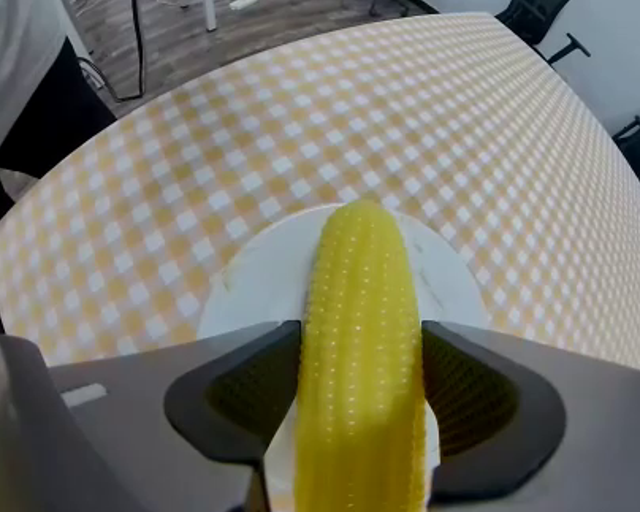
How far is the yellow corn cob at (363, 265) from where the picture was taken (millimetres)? I'd estimate 100 mm.
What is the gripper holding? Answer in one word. Corn
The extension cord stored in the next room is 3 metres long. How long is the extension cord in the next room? 3 metres
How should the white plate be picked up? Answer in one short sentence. Grip it gently by the rim and keep it level.
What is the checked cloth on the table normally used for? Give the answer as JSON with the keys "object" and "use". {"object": "tablecloth", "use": "covering and protecting a table"}
